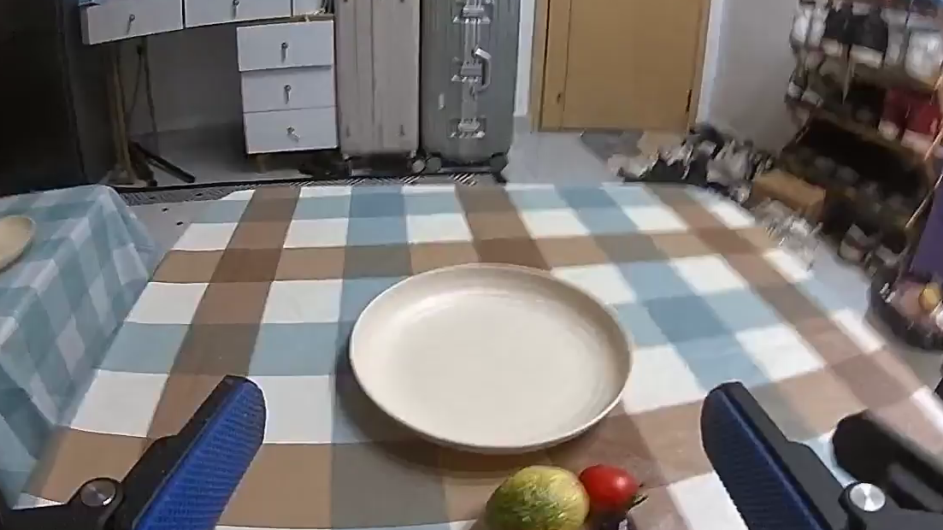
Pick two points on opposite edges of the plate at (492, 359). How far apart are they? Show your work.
Actual size ≈ 19.6 cm
Opposite edges: (350, 358), (631, 358)
Size in pixels = 631 - 350 = 281 px
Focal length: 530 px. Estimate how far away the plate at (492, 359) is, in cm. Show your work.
Depth = focal length · actual size / size in pixels = 530 · 19.6 / 281 = 37.0 cm
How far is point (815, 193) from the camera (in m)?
1.532
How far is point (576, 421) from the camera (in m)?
0.318
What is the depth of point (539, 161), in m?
2.181
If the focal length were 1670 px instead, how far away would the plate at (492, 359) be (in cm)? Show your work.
Depth = focal length · actual size / size in pixels = 1670 · 19.6 / 281 = 116.5 cm
